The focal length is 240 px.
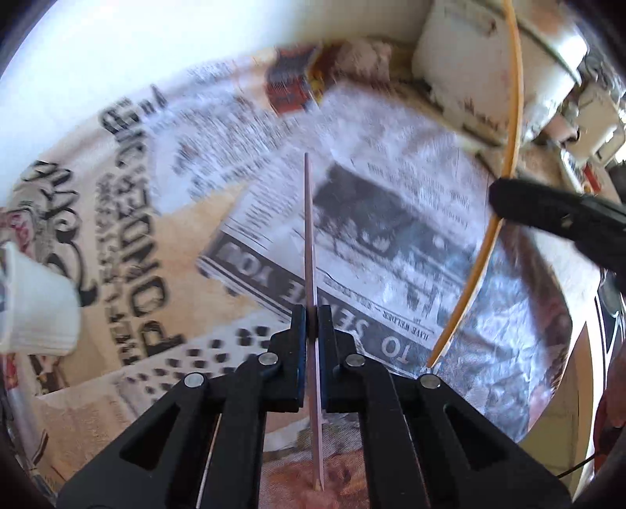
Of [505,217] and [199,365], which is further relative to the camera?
[199,365]

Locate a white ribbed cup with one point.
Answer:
[37, 309]

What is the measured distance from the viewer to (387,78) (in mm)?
258

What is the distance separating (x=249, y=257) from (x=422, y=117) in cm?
29.0

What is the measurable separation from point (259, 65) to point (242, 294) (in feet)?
0.879

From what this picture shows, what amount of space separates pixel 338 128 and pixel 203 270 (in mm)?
197

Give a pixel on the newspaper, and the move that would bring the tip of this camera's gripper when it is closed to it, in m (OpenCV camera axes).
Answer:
(391, 219), offset (0.068, -0.064, 0.070)

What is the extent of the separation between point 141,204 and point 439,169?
1.035 feet

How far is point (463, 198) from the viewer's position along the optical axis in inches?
8.86

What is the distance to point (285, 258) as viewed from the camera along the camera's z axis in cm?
18.0

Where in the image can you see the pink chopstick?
(310, 250)

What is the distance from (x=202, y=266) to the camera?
0.564 feet

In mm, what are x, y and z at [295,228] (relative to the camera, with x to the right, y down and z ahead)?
(-14, -19, 190)

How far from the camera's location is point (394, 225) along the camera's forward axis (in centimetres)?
19.9

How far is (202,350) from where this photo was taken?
150 millimetres

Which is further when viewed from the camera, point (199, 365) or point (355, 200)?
point (355, 200)

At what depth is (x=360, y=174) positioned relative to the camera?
0.708ft

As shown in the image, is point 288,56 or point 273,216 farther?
point 288,56

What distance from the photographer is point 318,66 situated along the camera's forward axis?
0.276 metres

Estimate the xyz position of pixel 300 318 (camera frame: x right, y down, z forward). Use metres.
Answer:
(-0.006, 0.031, 0.108)
